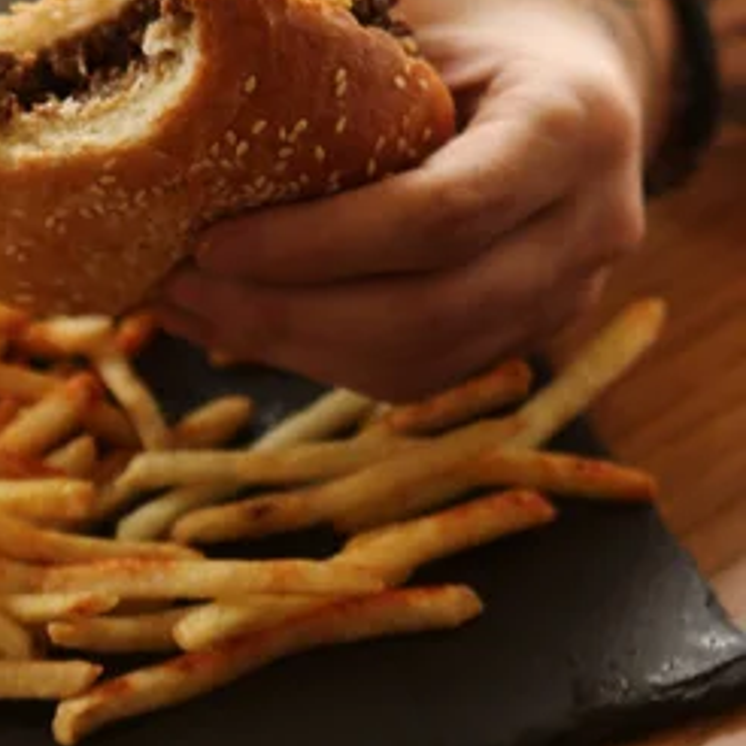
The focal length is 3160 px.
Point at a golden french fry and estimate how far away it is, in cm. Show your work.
Location: (262, 653)
Opposite edges: (56, 717), (474, 592)
Apparent size = √((474 - 56)² + (717 - 592)²) = 436 px
Actual size ≈ 8.1 cm
Depth = focal length · actual size / apparent size = 3160 · 8.1 / 436 = 58.7 cm
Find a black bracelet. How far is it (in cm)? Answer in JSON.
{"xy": [692, 47], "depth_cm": 72.1}
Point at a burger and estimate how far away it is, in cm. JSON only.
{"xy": [153, 107], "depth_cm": 58.2}
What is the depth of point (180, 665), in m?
0.582
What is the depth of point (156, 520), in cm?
61.9
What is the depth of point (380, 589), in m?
0.596
